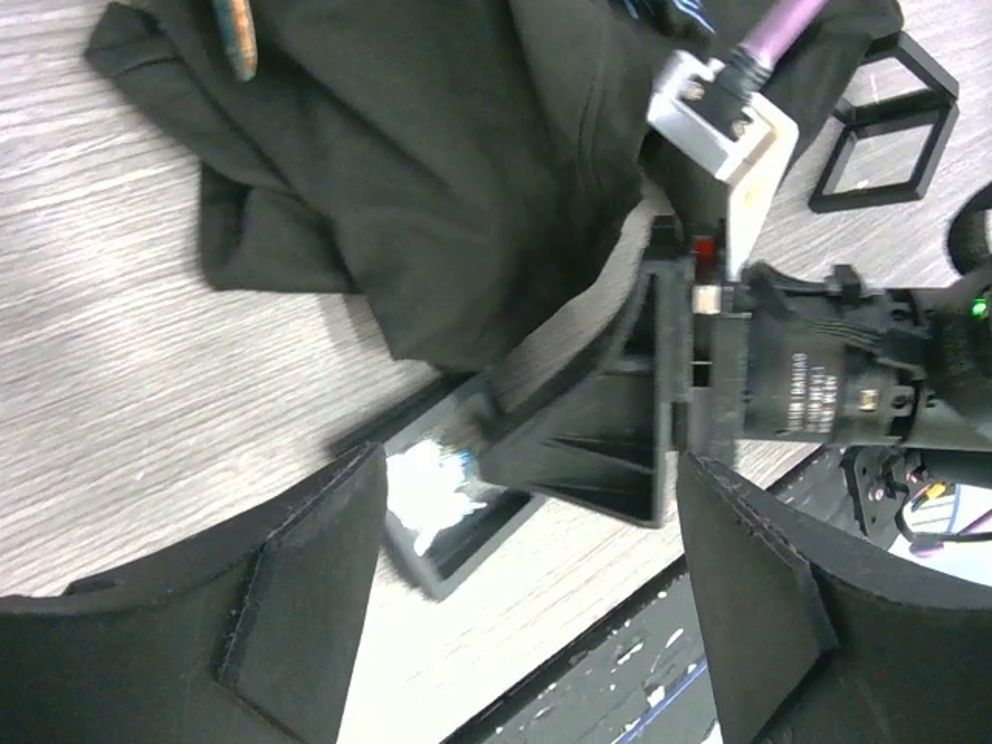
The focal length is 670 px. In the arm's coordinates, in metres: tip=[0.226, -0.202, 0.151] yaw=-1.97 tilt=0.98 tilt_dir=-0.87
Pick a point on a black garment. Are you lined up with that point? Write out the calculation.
Black garment: at (419, 151)
Where the gripper would land if lowered vertically: (332, 410)
Offset right in the picture ≈ 0.012 m
Offset up in the picture ≈ 0.088 m
Picture right, in the arm's axes = (cos(yaw), sin(yaw)) = (cos(-1.97), sin(-1.97)) = (-0.389, -0.921)
Picture up, in the arm's axes = (-sin(yaw), cos(yaw)) = (0.921, -0.389)
Move = offset right × picture right + offset up × picture up = 0.012 × (-0.389, -0.921) + 0.088 × (0.921, -0.389) = (0.076, -0.045) m
Goal = tip + move = (0.226, -0.202) + (0.076, -0.045) = (0.302, -0.247) m
Length of the move = √(0.076² + (-0.045)²) = 0.088 m
Lined up (within 0.02 m)? 0.088 ≥ 0.02, so no
